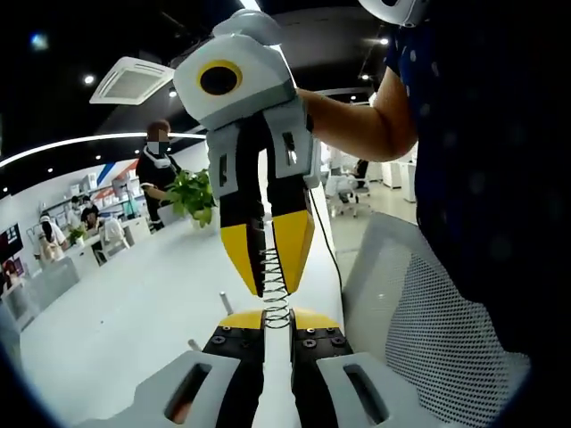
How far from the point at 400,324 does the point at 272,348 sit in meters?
0.19

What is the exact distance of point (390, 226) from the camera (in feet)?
0.82

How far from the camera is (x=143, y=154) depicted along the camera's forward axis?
1.17 m

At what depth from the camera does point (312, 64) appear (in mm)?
2906

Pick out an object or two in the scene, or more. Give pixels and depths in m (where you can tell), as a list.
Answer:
- steel spring (275, 283)
- potted plant (193, 194): 0.750 m

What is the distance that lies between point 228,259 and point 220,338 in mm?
535

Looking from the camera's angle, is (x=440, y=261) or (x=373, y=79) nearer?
(x=440, y=261)

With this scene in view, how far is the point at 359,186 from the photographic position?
314.2 cm

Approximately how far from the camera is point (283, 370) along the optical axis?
0.660 feet

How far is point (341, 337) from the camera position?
6.9cm

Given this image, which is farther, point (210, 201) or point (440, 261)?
point (210, 201)

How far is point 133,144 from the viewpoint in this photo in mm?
3621

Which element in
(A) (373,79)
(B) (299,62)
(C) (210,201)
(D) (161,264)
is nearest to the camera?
(D) (161,264)

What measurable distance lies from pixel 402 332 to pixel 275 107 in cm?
25.9

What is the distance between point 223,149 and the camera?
132mm

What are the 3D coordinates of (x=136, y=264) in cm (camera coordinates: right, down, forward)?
(-66.9, 19.7, 65.8)

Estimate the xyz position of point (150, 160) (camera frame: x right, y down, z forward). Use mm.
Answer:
(-1077, -490, 1200)

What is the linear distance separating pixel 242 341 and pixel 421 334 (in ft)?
0.59
